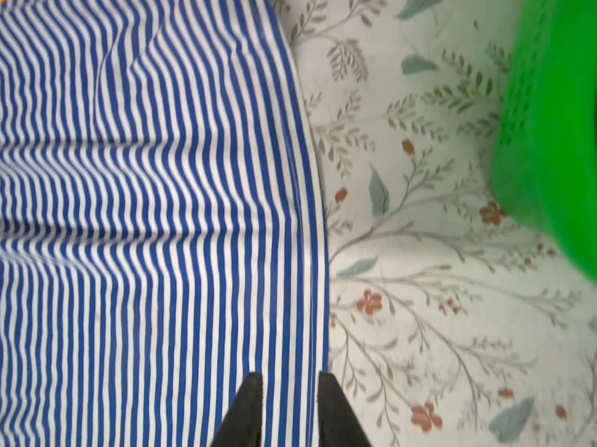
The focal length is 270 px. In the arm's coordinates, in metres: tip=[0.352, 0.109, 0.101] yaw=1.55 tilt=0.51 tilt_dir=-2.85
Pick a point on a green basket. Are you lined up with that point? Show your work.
Green basket: at (565, 111)
Where the gripper would land: (310, 316)
Offset right in the image: about 0.082 m
Offset up in the image: about 0.083 m
Image right, in the arm's axes = (cos(yaw), sin(yaw)) = (cos(1.55), sin(1.55)) = (0.021, 1.000)
Image up, in the arm's axes = (-sin(yaw), cos(yaw)) = (-1.000, 0.021)
Move = offset right * image right + offset up * image up = 0.082 * (0.021, 1.000) + 0.083 * (-1.000, 0.021) = (-0.081, 0.084) m
Goal = tip + move = (0.352, 0.109) + (-0.081, 0.084) = (0.271, 0.193) m
Length of the move = sqrt((-0.081)^2 + 0.084^2) = 0.117 m
Lined up (within 0.02 m)? 0.117 >= 0.02, so no
